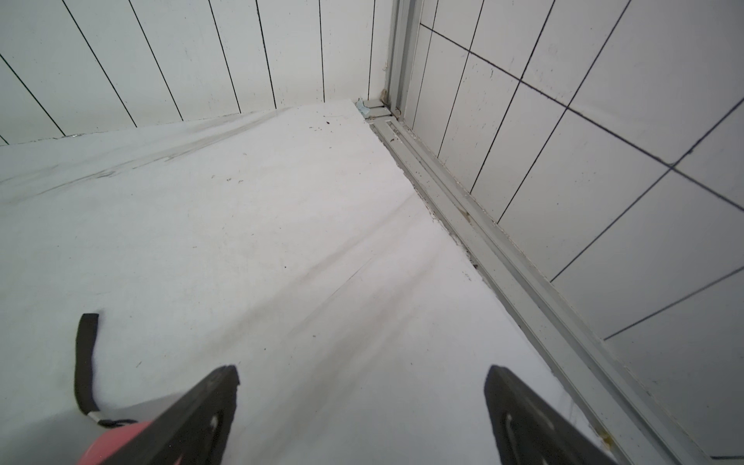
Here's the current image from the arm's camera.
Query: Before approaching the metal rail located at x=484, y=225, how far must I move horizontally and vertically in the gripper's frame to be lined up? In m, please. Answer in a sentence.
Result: The in-plane displacement from the gripper axis to the metal rail located at x=484, y=225 amounts to 0.126m to the right and 0.028m down.
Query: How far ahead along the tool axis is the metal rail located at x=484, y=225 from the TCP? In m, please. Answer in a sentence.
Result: The axial distance from the jaws to the metal rail located at x=484, y=225 is 0.187m.
